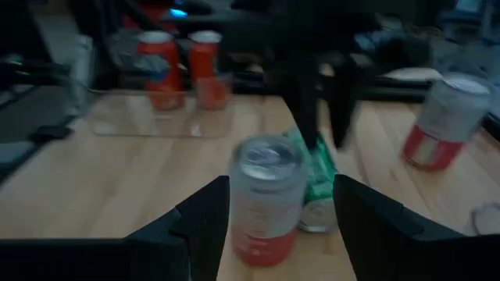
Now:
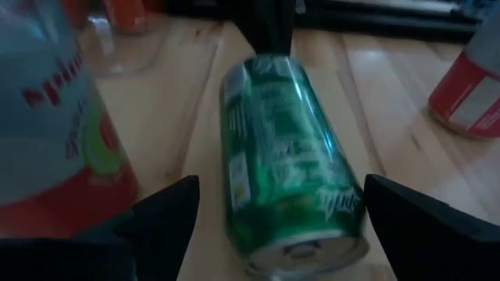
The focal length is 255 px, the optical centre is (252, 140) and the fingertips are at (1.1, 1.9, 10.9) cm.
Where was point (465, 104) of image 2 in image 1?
[418, 150]
